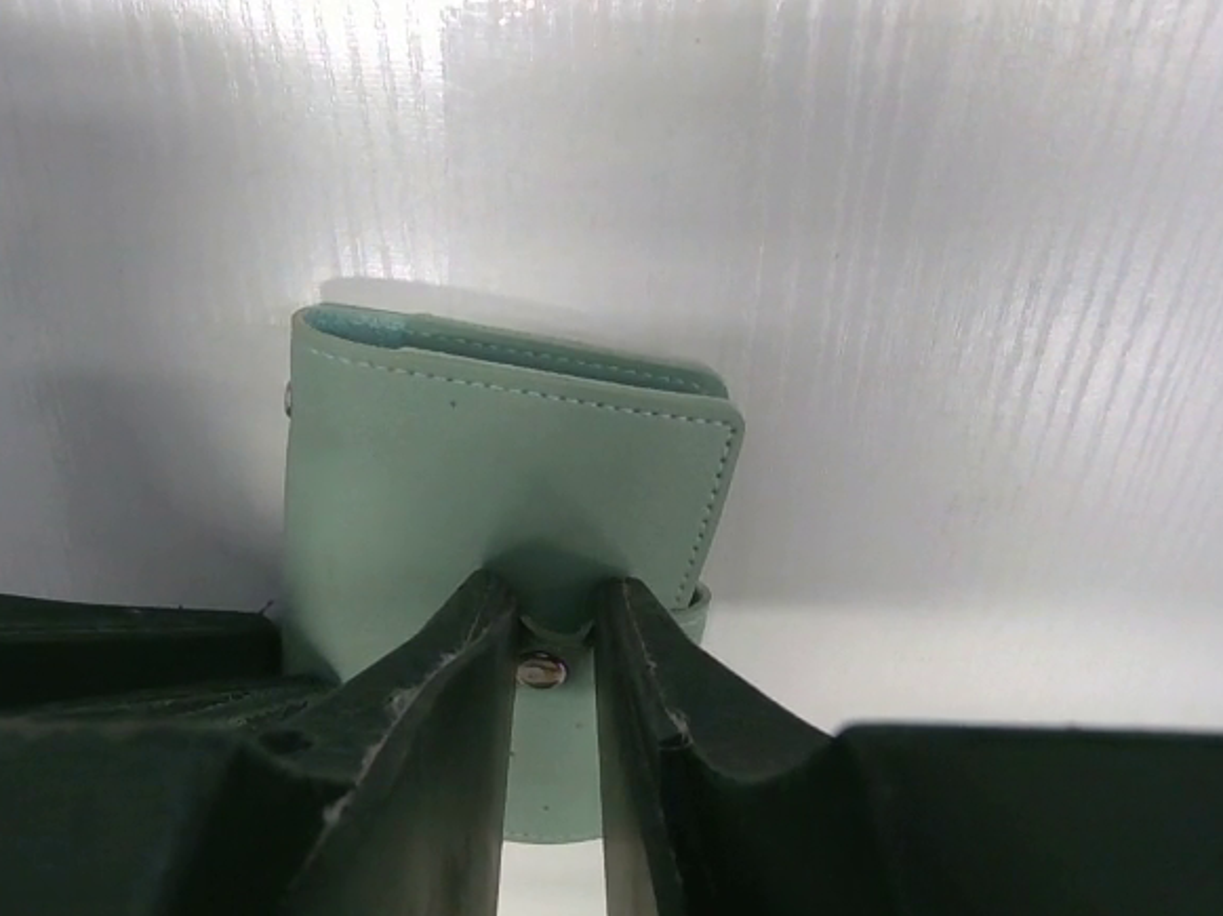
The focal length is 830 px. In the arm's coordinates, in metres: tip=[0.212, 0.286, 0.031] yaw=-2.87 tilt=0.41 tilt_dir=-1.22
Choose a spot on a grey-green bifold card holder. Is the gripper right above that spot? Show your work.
Grey-green bifold card holder: at (459, 447)
Where the gripper would land: (555, 593)
Error right in the image ≈ -0.016 m
Error up in the image ≈ 0.028 m
Image right, in the arm's axes = (cos(yaw), sin(yaw)) = (cos(-2.87), sin(-2.87)) = (-0.963, -0.268)
Image up, in the arm's axes = (-sin(yaw), cos(yaw)) = (0.268, -0.963)
Move = error right × image right + error up × image up = -0.016 × (-0.963, -0.268) + 0.028 × (0.268, -0.963) = (0.023, -0.023) m
Target = tip + move = (0.212, 0.286) + (0.023, -0.023) = (0.235, 0.263) m
Distance to move = √(0.023² + (-0.023)²) = 0.033 m
Lined up (within 0.02 m)? 0.033 ≥ 0.02, so no
